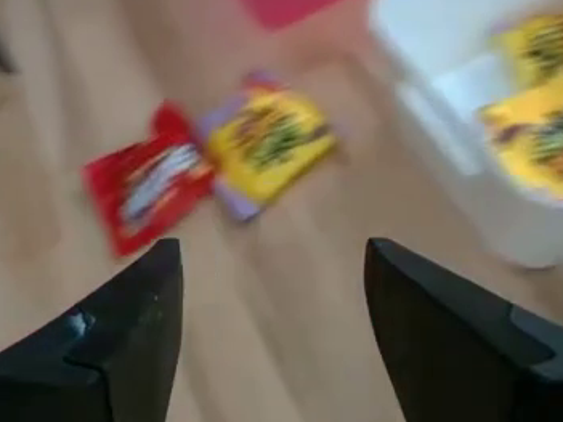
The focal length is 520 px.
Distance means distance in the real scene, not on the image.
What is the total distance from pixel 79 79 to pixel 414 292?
357 millimetres

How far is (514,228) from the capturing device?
0.732 feet

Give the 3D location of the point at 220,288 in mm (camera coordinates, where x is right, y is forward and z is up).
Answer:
(-33, 281, -41)

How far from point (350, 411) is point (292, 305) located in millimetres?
56

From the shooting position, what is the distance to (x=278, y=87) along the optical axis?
31.9 centimetres

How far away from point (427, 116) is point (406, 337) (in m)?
0.173

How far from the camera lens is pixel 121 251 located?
300 millimetres

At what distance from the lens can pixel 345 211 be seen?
11.38 inches

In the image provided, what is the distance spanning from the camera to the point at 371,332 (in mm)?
257

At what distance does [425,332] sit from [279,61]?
0.954 ft

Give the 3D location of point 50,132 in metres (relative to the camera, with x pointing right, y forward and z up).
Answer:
(-0.165, 0.357, 0.056)

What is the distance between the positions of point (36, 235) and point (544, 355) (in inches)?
12.35

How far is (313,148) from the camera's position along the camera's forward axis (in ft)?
0.978

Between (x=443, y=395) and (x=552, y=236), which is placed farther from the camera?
(x=552, y=236)

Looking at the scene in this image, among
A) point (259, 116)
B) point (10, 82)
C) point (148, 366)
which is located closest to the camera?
point (148, 366)

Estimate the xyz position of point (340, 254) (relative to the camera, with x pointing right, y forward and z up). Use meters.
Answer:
(0.030, 0.278, -0.022)

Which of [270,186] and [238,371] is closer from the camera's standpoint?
[238,371]

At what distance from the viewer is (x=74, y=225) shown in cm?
31.6

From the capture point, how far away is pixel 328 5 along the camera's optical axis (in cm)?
36.4

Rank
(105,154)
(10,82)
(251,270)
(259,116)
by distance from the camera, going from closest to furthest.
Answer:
(251,270)
(259,116)
(105,154)
(10,82)

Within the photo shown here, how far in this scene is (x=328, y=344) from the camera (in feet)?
0.847

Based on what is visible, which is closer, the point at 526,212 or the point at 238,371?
the point at 526,212

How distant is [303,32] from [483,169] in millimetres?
190
